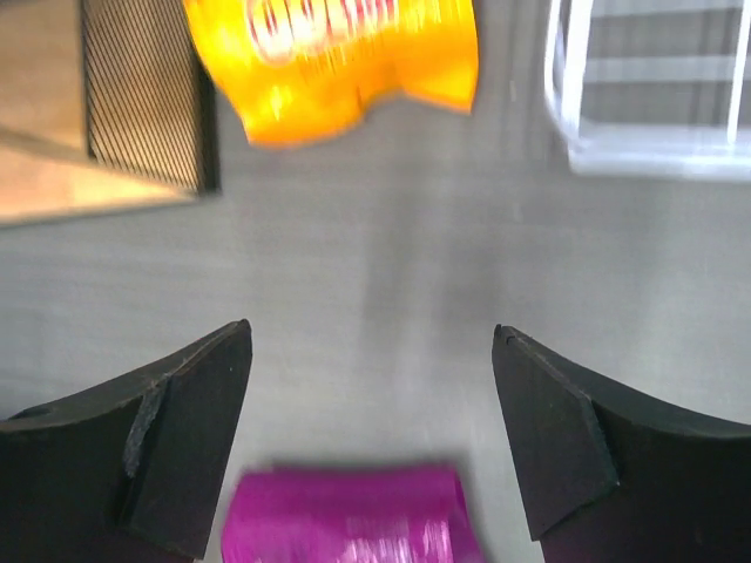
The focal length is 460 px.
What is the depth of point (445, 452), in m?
0.254
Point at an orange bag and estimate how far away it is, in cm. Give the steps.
Pixel: (340, 59)
Opposite edges: (210, 73), (478, 73)
Apparent span = 478 - 210 = 268 px
Real span ~ 13.1 cm
Depth = focal length * real span / apparent span = 460 * 13.1 / 268 = 22.5 cm
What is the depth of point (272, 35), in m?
0.207
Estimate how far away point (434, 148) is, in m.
0.251
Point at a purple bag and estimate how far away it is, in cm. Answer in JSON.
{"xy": [346, 517], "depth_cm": 22.5}
